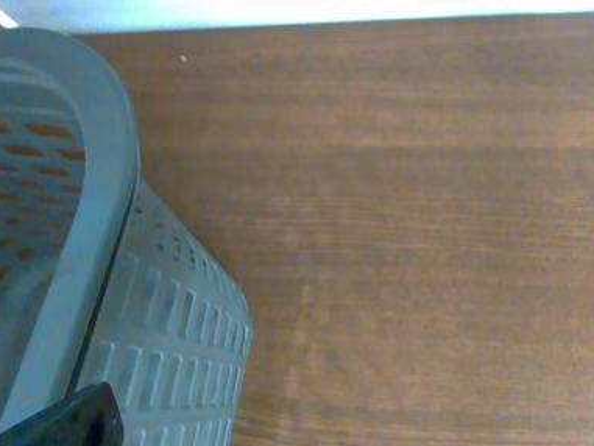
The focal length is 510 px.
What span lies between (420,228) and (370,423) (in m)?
0.170

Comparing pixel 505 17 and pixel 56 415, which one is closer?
pixel 56 415

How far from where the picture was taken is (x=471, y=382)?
0.385 meters

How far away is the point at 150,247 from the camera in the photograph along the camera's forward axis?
0.812 feet

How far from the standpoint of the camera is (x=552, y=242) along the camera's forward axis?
0.404 metres

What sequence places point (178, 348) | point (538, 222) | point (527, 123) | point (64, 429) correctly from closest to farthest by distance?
1. point (64, 429)
2. point (178, 348)
3. point (538, 222)
4. point (527, 123)

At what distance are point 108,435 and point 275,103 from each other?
1.536ft

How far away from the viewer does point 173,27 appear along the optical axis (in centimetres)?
61.3

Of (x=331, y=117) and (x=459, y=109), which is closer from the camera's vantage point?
(x=459, y=109)

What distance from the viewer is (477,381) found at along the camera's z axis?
15.12 inches

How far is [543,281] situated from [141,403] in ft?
1.030

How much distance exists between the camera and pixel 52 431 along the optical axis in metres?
0.081

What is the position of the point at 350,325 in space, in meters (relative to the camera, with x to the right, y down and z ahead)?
(0.046, 0.087, 0.431)

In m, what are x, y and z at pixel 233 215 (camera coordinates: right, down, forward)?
(-0.059, -0.007, 0.502)

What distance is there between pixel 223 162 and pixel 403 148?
18.1cm

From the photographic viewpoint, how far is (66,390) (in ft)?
0.551

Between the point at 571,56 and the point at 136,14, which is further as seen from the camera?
the point at 136,14

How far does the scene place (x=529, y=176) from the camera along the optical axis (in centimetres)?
43.0

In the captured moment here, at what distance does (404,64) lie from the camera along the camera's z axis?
0.508 meters

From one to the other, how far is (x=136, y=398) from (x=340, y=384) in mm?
206

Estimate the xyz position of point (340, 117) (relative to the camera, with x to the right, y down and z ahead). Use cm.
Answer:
(4.5, -10.5, 50.7)

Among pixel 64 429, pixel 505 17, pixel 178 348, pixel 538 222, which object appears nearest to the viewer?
pixel 64 429

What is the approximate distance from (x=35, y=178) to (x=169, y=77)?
28.1cm
